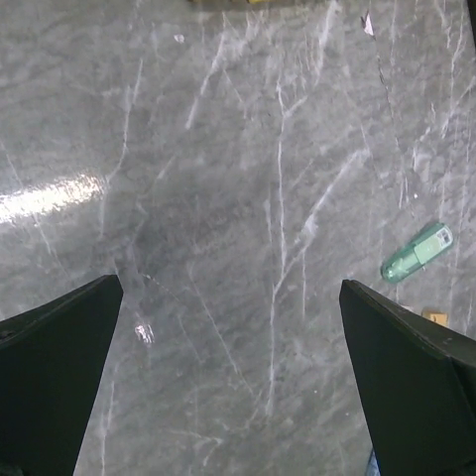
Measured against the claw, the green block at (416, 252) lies right.
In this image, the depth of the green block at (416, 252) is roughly 36.6 cm.
